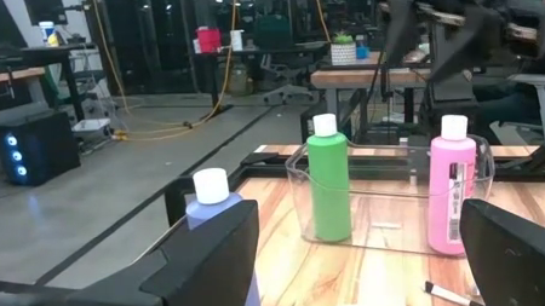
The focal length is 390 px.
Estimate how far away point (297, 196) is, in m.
0.521
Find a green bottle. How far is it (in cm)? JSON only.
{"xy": [328, 184], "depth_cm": 48.6}
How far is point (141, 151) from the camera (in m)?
3.541
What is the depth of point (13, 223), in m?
2.385
